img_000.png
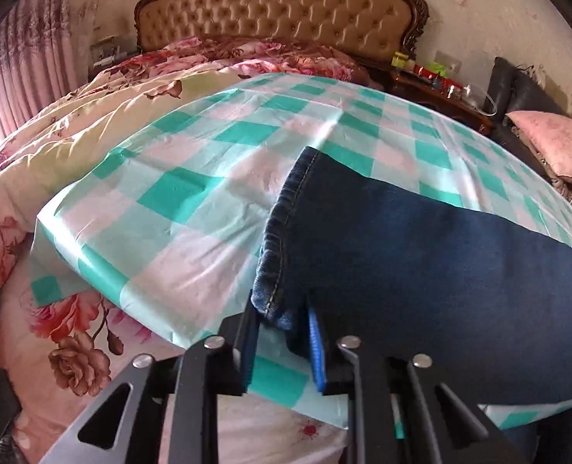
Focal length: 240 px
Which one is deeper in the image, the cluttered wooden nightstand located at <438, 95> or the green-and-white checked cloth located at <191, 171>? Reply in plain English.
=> Ranking the green-and-white checked cloth located at <191, 171> and the cluttered wooden nightstand located at <438, 95> by depth, the farther comes out as the cluttered wooden nightstand.
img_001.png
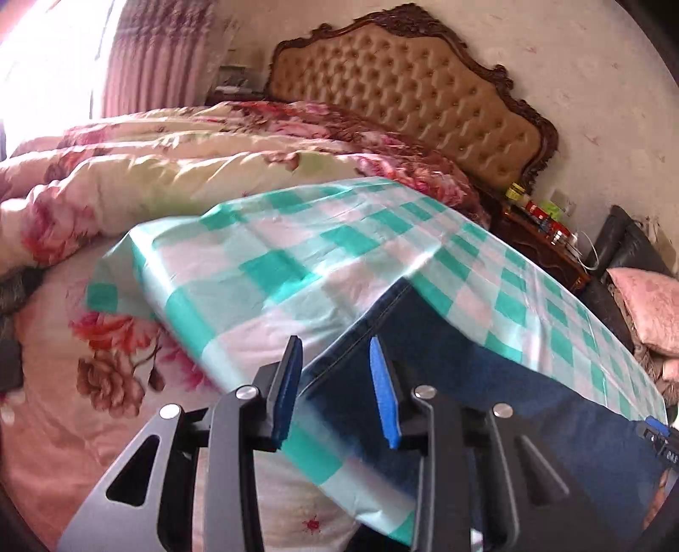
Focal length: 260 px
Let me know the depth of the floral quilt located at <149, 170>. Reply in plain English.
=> Seen from the camera, the floral quilt located at <149, 170> lies at a depth of 33.1 centimetres.
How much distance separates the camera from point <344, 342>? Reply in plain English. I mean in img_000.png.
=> Relative to the camera, point <344, 342> sits at a depth of 7.6 centimetres.
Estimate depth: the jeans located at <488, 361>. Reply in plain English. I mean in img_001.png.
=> The jeans located at <488, 361> have a depth from the camera of 21.6 centimetres.
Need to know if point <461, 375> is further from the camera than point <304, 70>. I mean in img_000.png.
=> No.
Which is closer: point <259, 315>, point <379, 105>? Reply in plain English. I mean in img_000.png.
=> Weighing point <259, 315> against point <379, 105> for camera distance, the nearer is point <259, 315>.
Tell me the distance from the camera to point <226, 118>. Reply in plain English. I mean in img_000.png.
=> The distance between the camera and point <226, 118> comes out to 27.8 centimetres.
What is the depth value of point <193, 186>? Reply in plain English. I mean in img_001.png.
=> Relative to the camera, point <193, 186> sits at a depth of 37.3 centimetres.
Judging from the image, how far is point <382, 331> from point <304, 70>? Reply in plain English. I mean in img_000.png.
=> A straight line from point <382, 331> to point <304, 70> would be 77.0 centimetres long.
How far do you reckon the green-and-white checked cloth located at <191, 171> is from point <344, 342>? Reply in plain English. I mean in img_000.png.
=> Measured in 3D, the distance from the green-and-white checked cloth located at <191, 171> to point <344, 342> is 18.2 centimetres.
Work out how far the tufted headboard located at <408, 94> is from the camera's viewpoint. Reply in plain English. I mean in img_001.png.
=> In camera coordinates, the tufted headboard located at <408, 94> has a depth of 124.7 centimetres.
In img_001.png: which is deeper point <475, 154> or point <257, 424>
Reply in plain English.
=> Seen from the camera, of point <475, 154> and point <257, 424> the further one is point <475, 154>.
